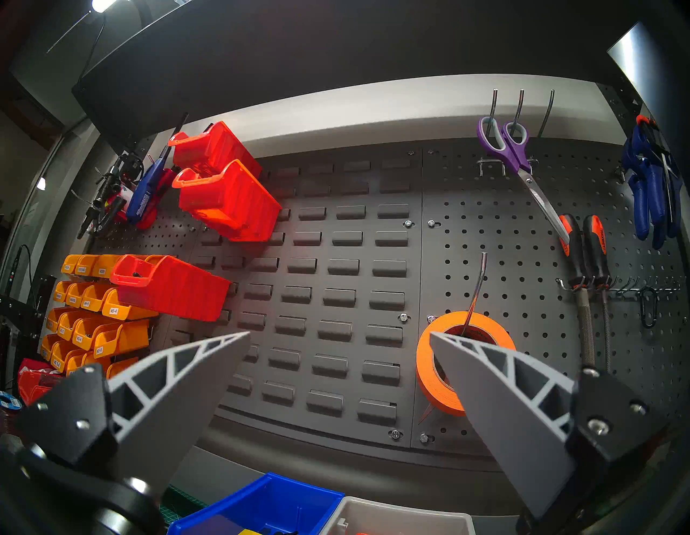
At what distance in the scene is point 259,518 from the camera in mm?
272

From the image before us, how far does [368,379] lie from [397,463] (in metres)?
0.113

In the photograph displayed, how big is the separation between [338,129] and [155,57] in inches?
19.58

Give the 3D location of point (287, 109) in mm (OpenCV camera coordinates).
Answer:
(-167, -498, 797)

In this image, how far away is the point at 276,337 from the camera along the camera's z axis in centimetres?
40.9

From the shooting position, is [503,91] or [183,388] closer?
[183,388]

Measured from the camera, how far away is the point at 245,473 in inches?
12.44

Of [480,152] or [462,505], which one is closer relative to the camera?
[462,505]

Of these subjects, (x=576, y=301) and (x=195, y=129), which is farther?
(x=195, y=129)

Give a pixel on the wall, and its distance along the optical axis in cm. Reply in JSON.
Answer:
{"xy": [336, 268], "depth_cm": 42.2}

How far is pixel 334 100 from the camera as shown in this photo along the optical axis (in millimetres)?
750

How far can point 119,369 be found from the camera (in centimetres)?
40.3

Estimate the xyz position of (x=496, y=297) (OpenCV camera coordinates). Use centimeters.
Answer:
(21.5, 4.3, 34.4)

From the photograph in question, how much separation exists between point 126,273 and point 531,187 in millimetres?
577

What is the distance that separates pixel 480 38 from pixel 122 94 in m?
0.909

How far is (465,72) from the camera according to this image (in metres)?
0.494

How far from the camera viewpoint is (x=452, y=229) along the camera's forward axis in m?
0.396

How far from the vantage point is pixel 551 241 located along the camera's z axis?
0.347 meters
